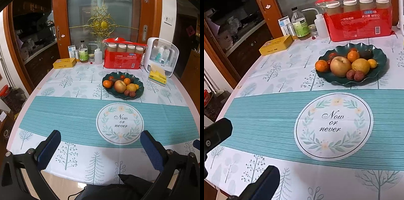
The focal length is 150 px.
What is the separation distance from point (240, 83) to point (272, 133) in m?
0.441

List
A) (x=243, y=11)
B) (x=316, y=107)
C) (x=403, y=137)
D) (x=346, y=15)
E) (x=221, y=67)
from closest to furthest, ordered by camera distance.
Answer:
(x=403, y=137) → (x=316, y=107) → (x=346, y=15) → (x=221, y=67) → (x=243, y=11)

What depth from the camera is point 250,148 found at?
0.427m

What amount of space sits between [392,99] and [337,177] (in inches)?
9.53

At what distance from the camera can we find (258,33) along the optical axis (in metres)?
1.836

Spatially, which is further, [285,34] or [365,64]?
[285,34]

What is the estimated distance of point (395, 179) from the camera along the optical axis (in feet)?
0.728

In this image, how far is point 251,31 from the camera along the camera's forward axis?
5.648 feet

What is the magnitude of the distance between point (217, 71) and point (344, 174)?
5.044ft

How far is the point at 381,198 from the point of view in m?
0.209

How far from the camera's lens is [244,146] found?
441 millimetres

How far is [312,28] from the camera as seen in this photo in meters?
0.764

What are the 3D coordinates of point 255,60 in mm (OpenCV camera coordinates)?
(-614, -491, 1799)

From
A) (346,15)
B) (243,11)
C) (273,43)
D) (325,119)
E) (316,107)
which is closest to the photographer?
(325,119)

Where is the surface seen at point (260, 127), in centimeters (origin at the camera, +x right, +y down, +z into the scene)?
(-14.1, 7.9, 46.7)

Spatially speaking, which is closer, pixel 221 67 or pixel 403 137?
pixel 403 137

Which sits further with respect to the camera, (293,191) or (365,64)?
(365,64)

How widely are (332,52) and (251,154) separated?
0.455 meters

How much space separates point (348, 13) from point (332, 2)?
0.261 ft

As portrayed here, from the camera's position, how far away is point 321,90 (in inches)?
18.43

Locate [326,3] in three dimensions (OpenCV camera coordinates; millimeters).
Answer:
(65, -401, 537)

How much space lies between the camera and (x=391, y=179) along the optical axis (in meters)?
0.225

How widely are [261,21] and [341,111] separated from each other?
82.04 inches
